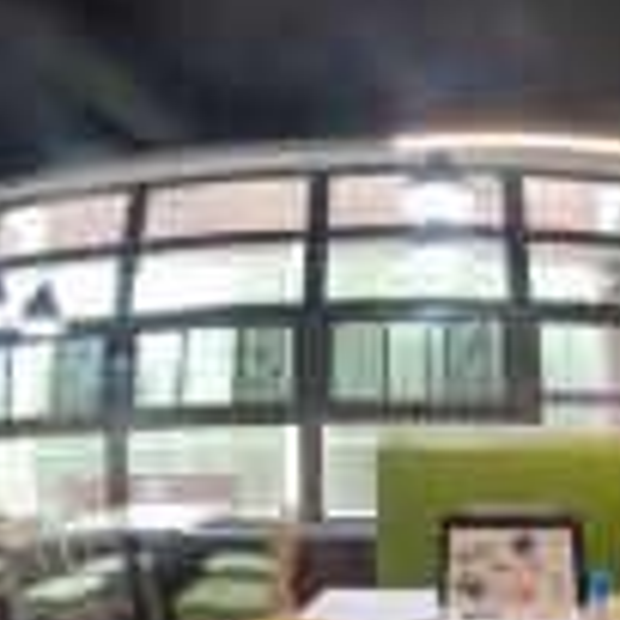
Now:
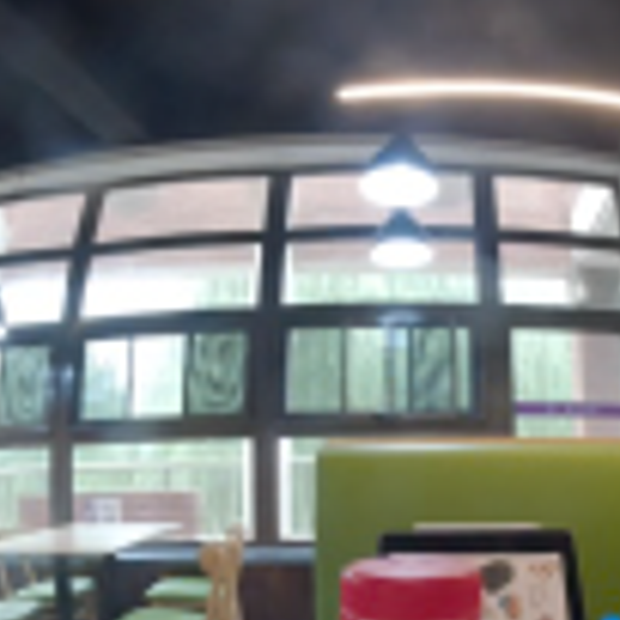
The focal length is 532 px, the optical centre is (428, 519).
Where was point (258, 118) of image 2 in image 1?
[296, 122]
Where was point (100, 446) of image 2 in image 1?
[153, 432]
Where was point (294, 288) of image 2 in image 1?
[336, 284]
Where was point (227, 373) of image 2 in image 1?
[276, 364]
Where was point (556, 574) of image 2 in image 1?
[567, 544]
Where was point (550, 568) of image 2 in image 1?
[562, 540]
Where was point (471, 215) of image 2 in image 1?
[501, 215]
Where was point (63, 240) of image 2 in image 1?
[111, 238]
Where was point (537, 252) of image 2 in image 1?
[564, 249]
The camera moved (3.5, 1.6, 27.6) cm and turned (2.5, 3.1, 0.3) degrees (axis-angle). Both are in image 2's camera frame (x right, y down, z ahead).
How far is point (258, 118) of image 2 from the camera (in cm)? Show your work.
Same point in image 1: (296, 122)
Lens distortion: too large to triangulate
Depth ≈ 246.5 cm
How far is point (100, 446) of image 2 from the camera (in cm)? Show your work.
Same point in image 1: (153, 432)
Lens distortion: too large to triangulate
Depth ≈ 277.9 cm
